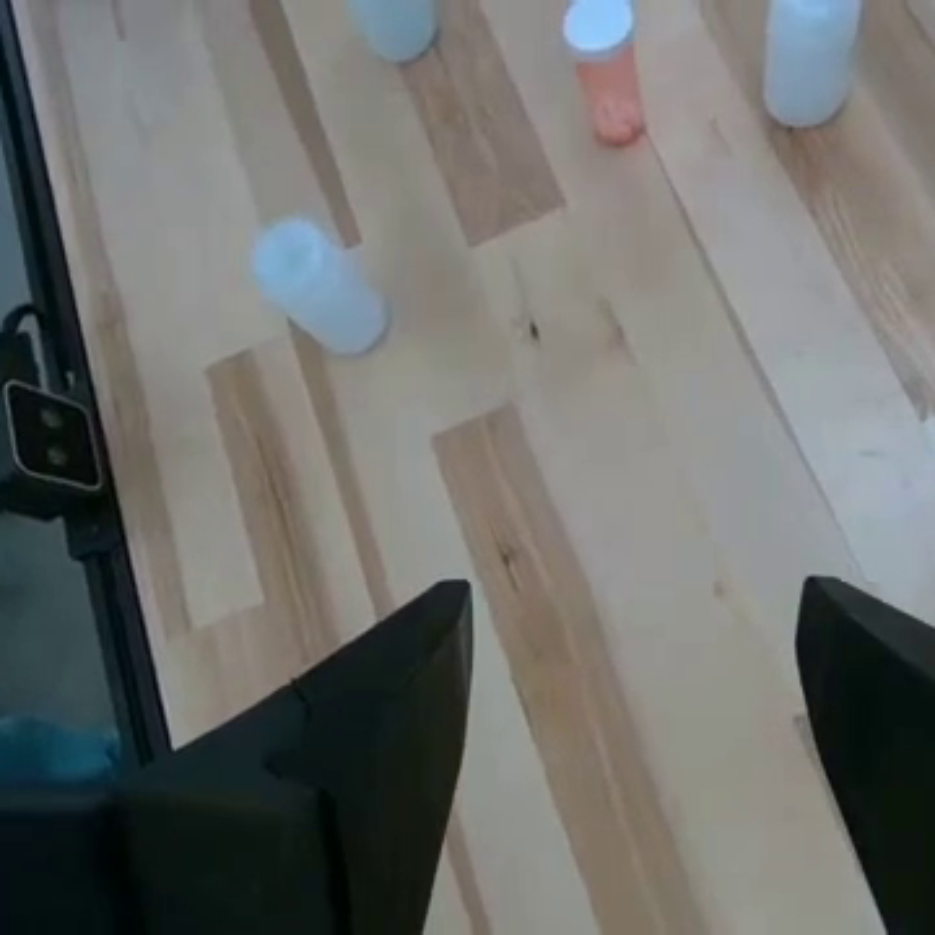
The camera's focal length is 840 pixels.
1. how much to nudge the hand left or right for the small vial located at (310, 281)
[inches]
left: 4.0 in
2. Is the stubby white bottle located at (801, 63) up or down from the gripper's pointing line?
up
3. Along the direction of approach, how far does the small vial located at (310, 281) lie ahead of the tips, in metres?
around 0.219 m
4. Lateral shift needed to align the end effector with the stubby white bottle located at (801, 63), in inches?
right: 3.2 in
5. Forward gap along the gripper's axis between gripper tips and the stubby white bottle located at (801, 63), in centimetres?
around 25.3 cm
